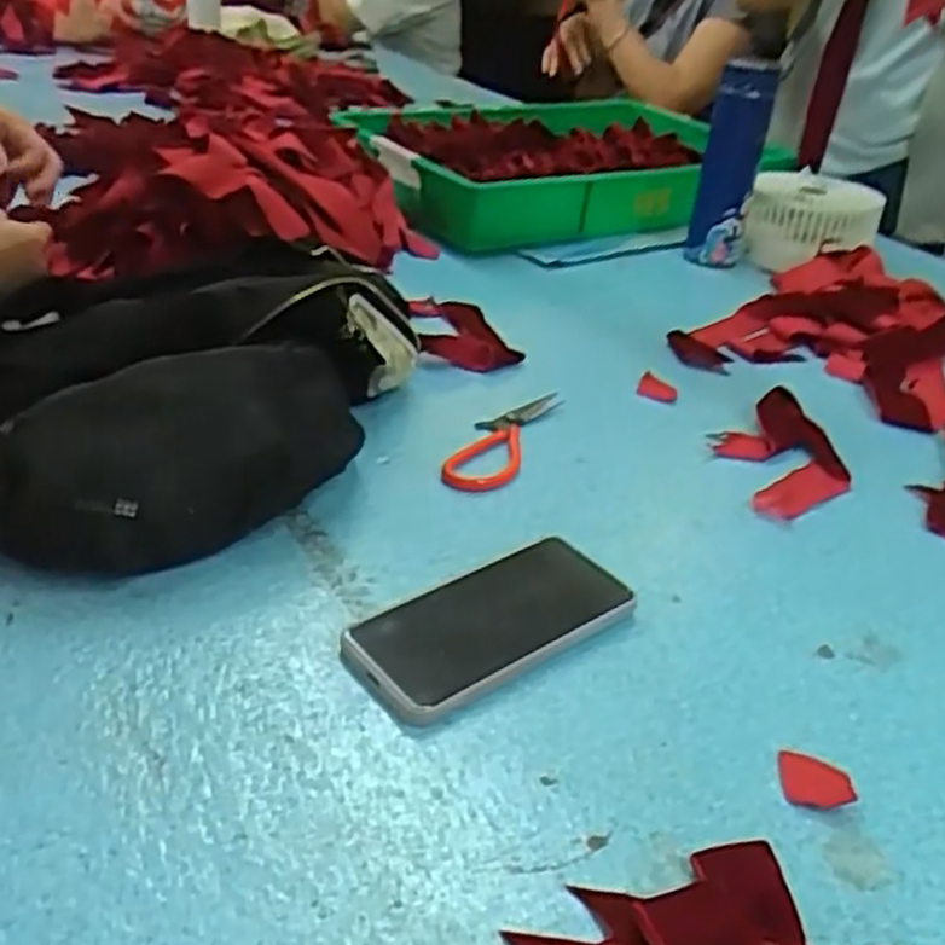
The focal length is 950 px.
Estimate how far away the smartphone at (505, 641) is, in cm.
54.5
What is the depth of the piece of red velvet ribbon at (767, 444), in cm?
74.2
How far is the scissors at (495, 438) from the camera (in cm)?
73.6
